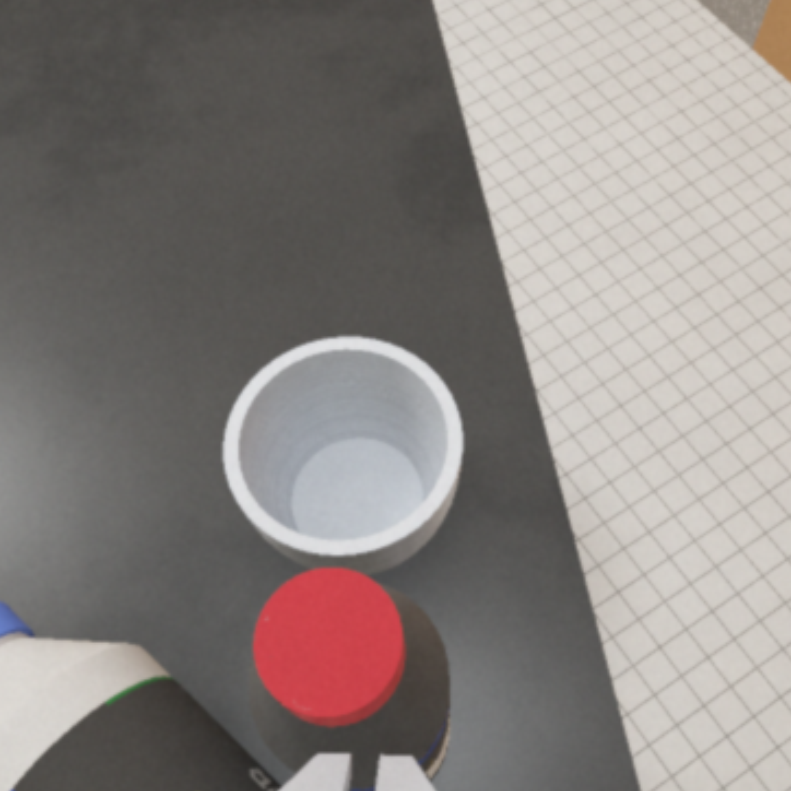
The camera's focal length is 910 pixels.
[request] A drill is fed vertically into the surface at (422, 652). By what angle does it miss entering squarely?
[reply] 67°
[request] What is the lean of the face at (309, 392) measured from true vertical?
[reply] 7°
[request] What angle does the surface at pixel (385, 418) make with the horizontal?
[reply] 73°
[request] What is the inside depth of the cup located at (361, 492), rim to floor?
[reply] 5.2 centimetres
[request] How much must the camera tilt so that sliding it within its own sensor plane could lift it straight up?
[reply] 62°
